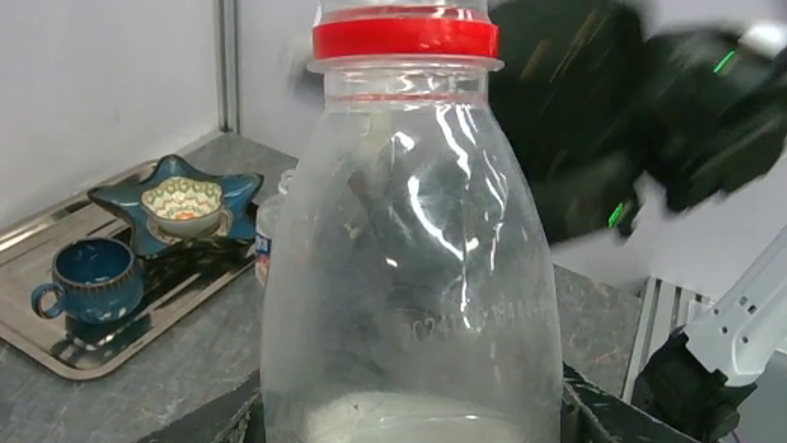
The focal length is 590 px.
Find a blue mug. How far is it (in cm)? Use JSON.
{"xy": [95, 286], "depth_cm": 57.9}
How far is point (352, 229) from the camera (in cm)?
8.8
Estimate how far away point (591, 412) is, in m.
0.10
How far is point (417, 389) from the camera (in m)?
0.09
